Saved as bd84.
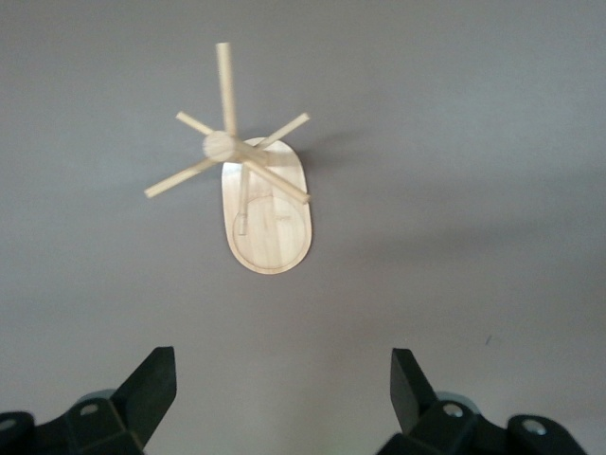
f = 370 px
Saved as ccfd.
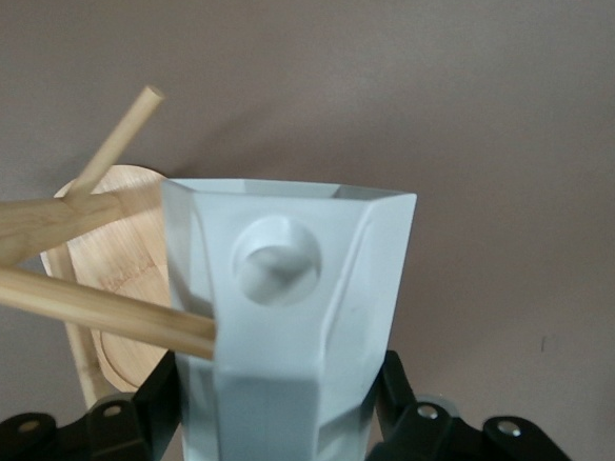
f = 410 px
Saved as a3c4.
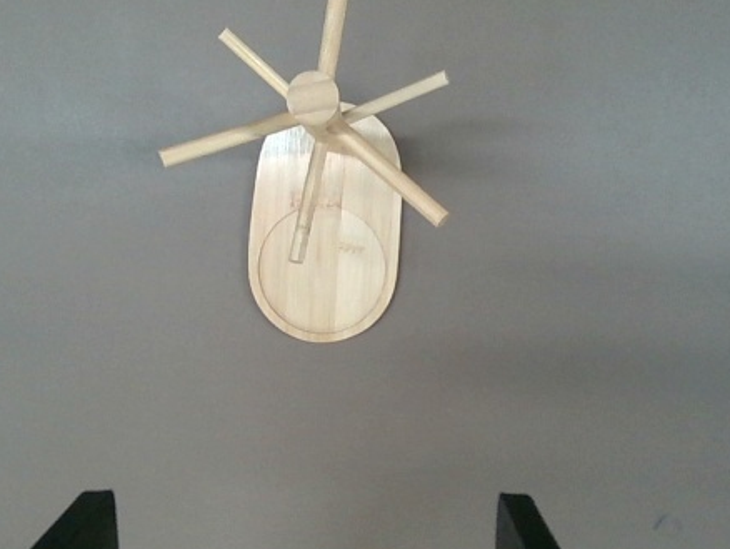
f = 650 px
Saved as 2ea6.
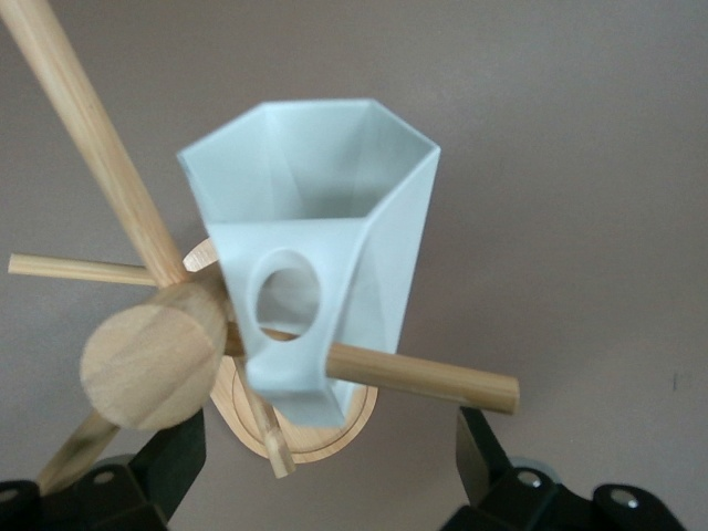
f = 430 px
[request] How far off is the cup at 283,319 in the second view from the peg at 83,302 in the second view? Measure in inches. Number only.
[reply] 2.0
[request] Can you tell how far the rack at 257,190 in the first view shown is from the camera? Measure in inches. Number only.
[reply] 23.1
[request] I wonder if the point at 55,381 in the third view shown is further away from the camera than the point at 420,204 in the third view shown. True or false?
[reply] True.
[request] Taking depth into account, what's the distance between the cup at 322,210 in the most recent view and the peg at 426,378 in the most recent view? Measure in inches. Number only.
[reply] 3.7
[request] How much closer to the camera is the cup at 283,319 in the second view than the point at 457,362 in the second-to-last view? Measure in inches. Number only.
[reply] 20.1
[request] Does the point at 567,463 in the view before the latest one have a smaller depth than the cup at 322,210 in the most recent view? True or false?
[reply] False.
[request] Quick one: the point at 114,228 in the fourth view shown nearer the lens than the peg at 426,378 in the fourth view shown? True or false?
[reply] False.
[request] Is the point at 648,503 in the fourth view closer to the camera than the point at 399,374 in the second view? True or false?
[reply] True.
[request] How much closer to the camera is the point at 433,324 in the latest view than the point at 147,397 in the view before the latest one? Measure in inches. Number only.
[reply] 8.3
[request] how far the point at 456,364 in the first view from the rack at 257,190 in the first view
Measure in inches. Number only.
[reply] 18.2
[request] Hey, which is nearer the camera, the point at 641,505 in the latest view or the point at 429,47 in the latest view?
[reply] point at 641,505 in the latest view
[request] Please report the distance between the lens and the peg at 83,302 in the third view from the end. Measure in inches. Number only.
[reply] 3.9
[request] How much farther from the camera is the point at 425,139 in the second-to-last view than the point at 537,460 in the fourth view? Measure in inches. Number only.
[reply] 5.7
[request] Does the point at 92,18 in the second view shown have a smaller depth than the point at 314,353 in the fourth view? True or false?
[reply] False.
